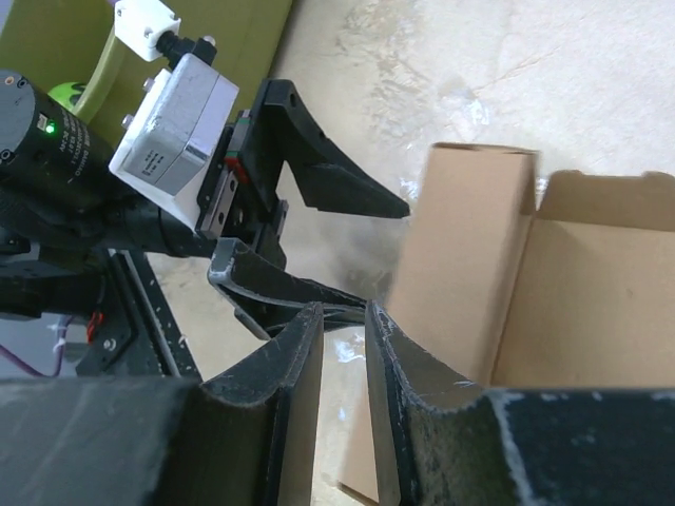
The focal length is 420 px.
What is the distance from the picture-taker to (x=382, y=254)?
1.080ft

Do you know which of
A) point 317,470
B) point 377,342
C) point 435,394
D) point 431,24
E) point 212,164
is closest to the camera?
point 435,394

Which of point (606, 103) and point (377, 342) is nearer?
point (377, 342)

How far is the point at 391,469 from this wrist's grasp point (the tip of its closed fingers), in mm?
69

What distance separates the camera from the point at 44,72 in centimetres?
48.3

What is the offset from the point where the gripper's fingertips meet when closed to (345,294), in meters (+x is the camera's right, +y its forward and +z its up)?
(0.001, 0.088, -0.002)

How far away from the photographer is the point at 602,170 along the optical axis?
259 millimetres

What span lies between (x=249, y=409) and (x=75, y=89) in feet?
1.726

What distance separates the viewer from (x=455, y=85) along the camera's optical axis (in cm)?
32.8

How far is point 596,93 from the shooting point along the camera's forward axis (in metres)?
0.271

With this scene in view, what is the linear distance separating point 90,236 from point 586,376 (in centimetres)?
29.5

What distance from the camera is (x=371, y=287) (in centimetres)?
32.8

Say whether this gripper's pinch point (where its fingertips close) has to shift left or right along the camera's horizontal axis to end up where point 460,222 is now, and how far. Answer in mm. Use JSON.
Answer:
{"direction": "right", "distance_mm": 55}

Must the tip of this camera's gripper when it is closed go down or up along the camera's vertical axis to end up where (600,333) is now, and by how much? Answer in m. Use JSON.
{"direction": "down", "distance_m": 0.025}

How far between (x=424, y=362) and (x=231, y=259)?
0.119 metres

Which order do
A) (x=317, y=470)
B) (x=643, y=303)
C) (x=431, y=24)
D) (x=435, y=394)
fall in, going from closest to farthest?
(x=435, y=394), (x=643, y=303), (x=317, y=470), (x=431, y=24)

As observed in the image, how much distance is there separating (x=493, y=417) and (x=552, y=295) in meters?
0.246

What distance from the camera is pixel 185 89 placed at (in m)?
0.159

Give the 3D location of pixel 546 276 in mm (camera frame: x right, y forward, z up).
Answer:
(127, 260, -11)

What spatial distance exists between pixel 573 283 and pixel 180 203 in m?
0.226

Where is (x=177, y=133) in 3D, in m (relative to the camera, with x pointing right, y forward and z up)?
(-0.064, 0.158, 0.048)

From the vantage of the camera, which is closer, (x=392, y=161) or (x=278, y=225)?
(x=278, y=225)

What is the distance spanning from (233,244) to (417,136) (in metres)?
0.206

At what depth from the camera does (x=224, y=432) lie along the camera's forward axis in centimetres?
4.6

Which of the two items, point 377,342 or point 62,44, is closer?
point 377,342

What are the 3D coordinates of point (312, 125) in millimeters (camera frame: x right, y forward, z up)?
(-20, 248, 80)

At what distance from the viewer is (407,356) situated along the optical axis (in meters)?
0.092
